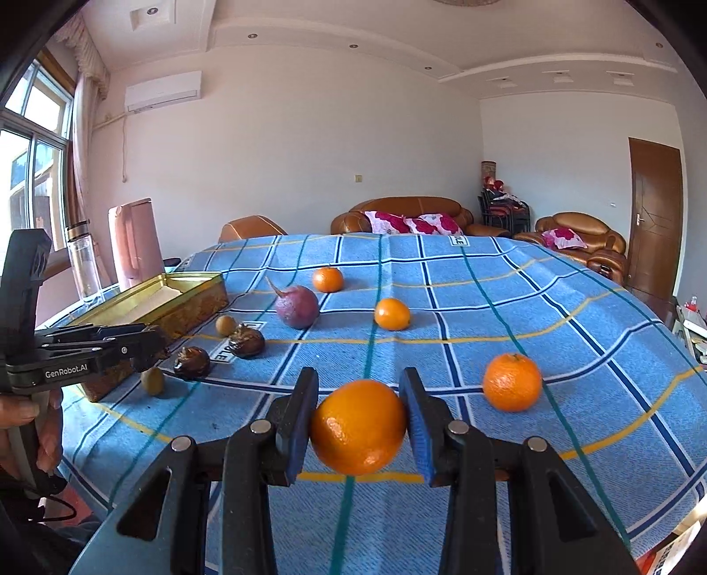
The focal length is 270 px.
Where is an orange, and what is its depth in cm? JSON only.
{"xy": [357, 428], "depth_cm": 8.5}
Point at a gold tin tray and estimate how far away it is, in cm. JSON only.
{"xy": [202, 298], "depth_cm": 35.2}
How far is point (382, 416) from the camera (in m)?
0.089
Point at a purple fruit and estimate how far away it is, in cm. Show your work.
Position in the image: (295, 304)
Endpoints: (275, 306), (314, 293)
Span in the image = √((314 − 275)² + (306 − 293)²) = 41 px
Real span ≈ 4.7 cm
Depth = focal length × real span / span in the image = 270 × 4.7 / 41 = 31.0 cm
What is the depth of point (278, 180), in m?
2.487
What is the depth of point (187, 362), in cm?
22.3
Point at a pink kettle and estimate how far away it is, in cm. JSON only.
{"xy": [131, 222], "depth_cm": 43.2}
